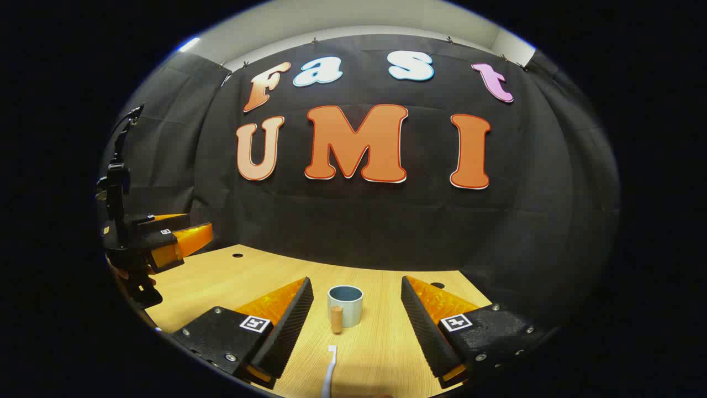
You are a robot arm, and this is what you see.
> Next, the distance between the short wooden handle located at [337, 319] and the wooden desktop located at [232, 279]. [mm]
approximately 418 mm
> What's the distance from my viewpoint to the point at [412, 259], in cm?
approximately 61.6 cm
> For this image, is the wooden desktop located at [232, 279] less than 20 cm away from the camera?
nope
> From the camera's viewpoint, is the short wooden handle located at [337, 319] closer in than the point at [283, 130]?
yep
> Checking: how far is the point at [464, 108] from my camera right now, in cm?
approximately 46.0 cm
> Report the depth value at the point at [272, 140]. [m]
approximately 0.639 m
